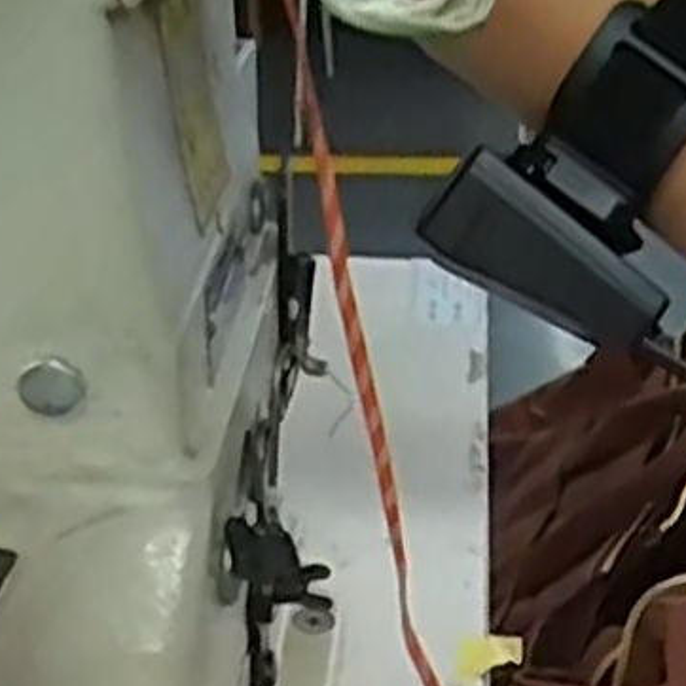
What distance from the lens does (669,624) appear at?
1.566ft

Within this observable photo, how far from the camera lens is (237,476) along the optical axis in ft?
1.109

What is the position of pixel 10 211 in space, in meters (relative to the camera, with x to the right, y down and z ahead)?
(-0.070, -0.027, 0.274)

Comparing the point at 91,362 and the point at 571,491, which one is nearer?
the point at 91,362

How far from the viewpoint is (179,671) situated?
305 millimetres

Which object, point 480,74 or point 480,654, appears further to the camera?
point 480,654

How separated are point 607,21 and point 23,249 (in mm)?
163

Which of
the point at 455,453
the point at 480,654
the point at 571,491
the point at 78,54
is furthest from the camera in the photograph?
the point at 571,491

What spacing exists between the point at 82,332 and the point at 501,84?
15.1cm

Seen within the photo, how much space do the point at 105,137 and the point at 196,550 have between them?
0.319ft

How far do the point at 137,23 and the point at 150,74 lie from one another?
0.016 metres

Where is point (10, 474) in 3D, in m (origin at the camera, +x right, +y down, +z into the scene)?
(-0.076, 0.030, 0.294)

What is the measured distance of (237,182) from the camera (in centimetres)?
35.9

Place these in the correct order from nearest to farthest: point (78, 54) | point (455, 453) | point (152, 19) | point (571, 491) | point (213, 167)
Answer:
point (78, 54) → point (152, 19) → point (213, 167) → point (455, 453) → point (571, 491)

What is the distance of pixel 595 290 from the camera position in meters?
0.365

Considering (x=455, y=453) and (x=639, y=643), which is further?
(x=455, y=453)

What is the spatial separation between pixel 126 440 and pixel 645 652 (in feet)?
0.917

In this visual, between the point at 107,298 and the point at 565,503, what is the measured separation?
447 mm

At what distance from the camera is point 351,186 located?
1.391 feet

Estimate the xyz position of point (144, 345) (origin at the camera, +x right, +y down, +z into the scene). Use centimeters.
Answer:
(-4.3, 0.1, 28.4)

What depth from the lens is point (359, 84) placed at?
0.415 m

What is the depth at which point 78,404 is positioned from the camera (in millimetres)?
290

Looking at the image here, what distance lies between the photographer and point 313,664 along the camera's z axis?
45.2 centimetres
